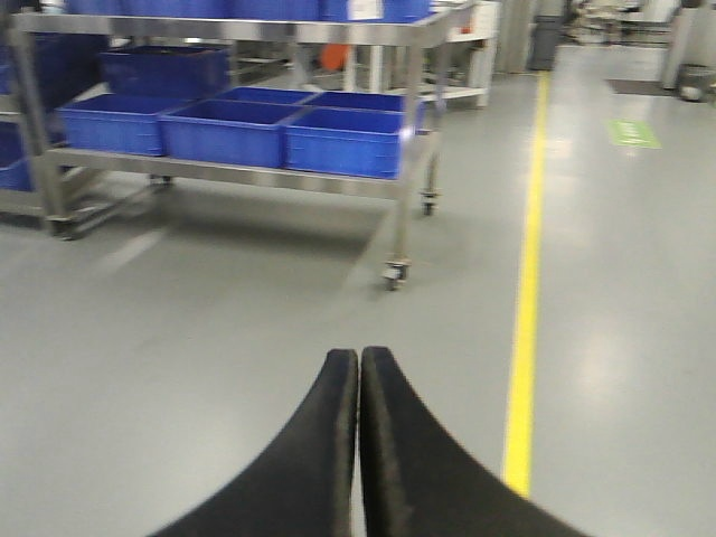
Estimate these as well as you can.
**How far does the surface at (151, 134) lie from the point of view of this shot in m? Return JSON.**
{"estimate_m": 2.14}

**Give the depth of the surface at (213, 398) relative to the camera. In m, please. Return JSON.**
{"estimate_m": 1.49}

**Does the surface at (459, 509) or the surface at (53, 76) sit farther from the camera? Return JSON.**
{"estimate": "surface at (53, 76)"}

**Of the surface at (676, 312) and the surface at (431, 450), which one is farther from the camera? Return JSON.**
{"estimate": "surface at (676, 312)"}

